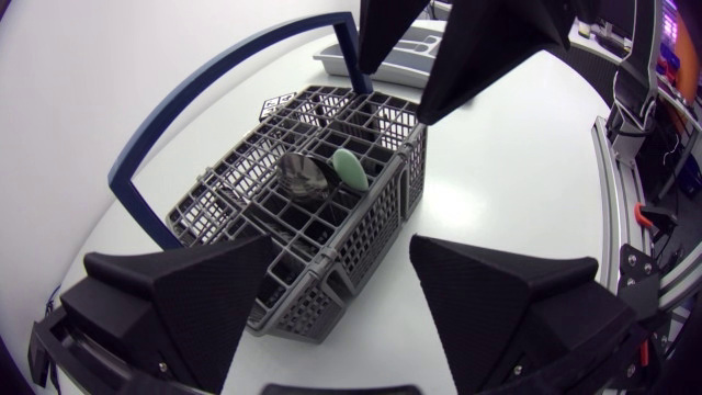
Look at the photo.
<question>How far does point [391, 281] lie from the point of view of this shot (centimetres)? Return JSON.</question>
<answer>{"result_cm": 22.9}</answer>
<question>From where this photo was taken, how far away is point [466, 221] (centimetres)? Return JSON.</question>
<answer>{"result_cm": 25.1}</answer>
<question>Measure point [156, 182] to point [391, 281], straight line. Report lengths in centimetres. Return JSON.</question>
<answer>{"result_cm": 50.6}</answer>
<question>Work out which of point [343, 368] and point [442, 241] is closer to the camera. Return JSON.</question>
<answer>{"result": "point [442, 241]"}</answer>
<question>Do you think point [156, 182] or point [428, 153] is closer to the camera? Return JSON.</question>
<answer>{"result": "point [428, 153]"}</answer>
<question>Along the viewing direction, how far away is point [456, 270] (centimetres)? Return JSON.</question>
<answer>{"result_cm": 6.8}</answer>
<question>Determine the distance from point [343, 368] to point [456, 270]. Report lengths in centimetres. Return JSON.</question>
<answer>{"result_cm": 18.6}</answer>
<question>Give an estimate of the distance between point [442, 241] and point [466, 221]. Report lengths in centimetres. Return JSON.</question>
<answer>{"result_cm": 19.7}</answer>
